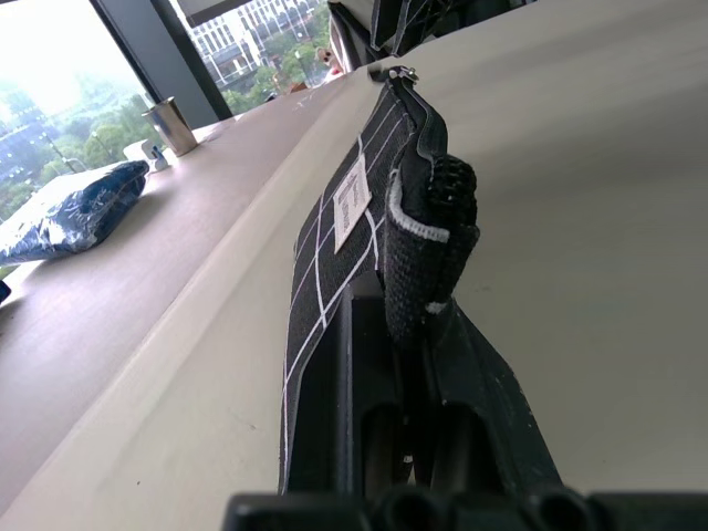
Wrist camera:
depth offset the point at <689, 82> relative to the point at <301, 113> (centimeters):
-33.0
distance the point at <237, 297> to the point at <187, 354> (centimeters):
4.4
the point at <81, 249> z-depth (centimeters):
45.9
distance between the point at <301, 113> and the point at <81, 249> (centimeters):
31.1
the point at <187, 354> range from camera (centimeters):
23.5
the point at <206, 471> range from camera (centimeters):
16.7
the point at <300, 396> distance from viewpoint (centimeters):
6.4
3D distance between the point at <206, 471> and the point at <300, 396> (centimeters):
12.9
